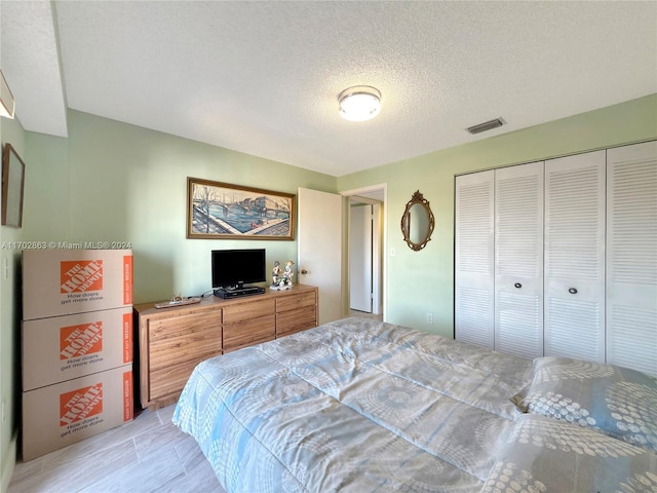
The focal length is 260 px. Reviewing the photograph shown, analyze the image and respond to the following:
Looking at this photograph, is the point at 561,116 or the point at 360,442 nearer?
the point at 360,442

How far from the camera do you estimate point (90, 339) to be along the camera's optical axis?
1.80 metres

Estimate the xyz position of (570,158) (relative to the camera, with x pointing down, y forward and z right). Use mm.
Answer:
(-770, 2244, 2122)

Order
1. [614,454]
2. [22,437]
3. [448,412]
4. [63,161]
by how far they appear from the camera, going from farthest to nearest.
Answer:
[63,161], [22,437], [448,412], [614,454]

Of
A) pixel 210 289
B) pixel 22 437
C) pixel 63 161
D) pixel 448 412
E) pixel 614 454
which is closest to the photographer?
pixel 614 454

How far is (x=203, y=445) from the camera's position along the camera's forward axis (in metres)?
1.21

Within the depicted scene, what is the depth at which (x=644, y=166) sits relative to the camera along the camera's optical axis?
76.5 inches

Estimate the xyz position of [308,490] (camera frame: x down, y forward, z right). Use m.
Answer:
(0.72, 0.75, -0.06)

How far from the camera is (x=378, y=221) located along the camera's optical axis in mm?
4949

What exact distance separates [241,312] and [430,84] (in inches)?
98.4

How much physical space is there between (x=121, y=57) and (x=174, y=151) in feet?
3.71

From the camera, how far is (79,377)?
1.76 m

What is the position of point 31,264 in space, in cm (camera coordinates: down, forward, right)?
(11, 162, -188)

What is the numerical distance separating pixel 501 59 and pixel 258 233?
108 inches

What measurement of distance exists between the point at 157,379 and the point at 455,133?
3481mm

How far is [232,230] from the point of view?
300 cm

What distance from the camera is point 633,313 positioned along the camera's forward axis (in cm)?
198

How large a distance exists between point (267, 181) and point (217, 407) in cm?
269

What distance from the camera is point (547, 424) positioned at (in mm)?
849

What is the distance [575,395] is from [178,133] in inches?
133

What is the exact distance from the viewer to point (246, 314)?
2584mm

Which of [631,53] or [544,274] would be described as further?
[544,274]

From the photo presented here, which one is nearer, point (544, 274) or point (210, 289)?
point (544, 274)
